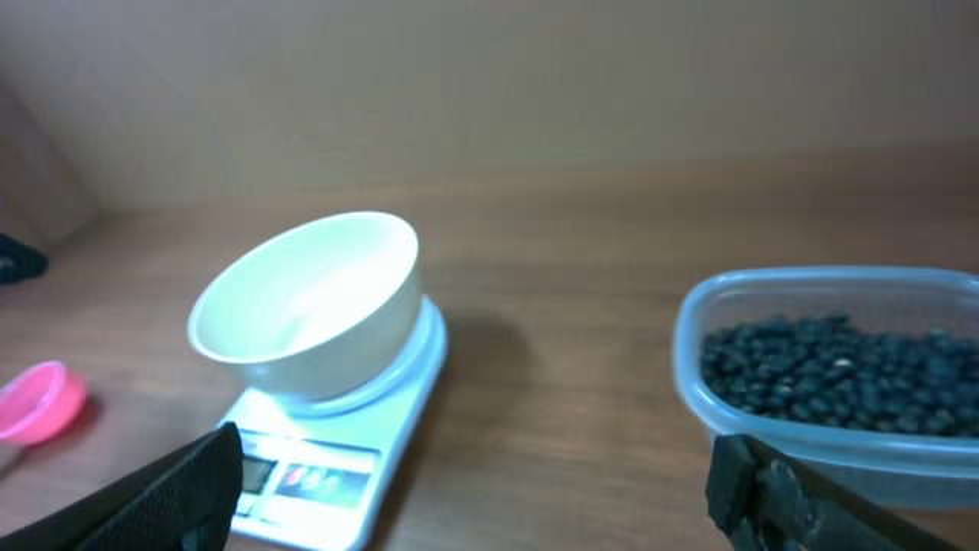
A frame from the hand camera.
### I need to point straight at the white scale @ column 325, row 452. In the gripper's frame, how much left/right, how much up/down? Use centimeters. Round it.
11 left, 17 down

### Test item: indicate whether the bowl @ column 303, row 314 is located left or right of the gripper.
left

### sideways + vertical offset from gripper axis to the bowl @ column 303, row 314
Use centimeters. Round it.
15 left, 13 down

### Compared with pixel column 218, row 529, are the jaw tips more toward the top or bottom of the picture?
top

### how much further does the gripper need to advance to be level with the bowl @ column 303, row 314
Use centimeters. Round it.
29

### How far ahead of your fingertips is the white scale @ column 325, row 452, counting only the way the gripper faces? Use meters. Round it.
0.18

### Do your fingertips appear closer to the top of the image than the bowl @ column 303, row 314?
no

